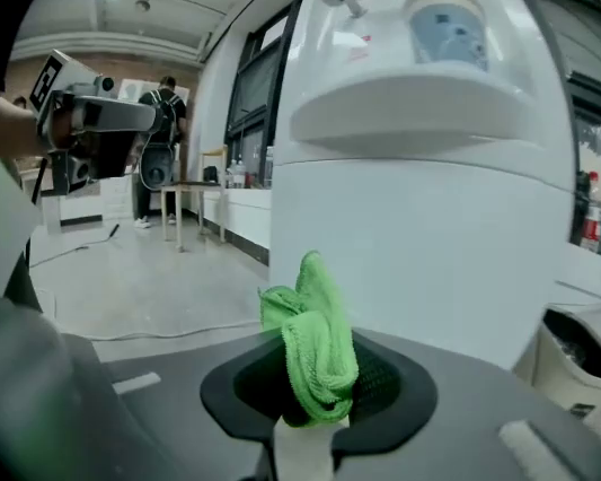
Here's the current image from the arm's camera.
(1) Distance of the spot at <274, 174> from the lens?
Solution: 22 cm
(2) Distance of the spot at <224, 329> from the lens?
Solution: 43 cm
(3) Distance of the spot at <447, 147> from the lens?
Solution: 8 cm
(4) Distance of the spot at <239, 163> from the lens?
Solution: 118 cm
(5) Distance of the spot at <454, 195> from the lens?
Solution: 9 cm
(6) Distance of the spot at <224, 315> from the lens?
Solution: 49 cm
